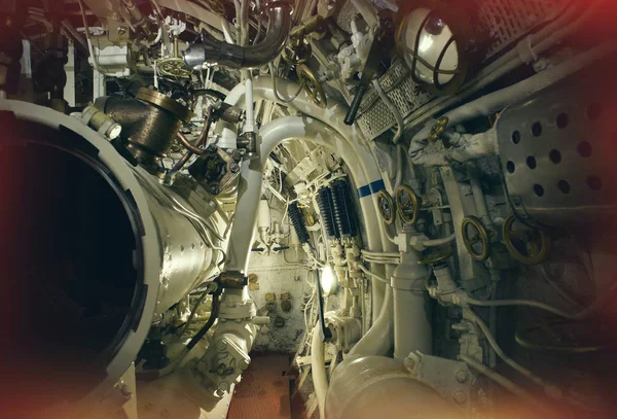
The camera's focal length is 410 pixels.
Prompt: How far is the metal grating at 397,94 from me, looking through this camera?
Response: 1.56m

Prompt: Please compute the straight-line distance between point 521,315 and the spring coil at 343,209.
Response: 1.18m

Prompt: depth check: the spring coil at 343,209 vs the metal pipe at 411,308, which is farther
Response: the spring coil

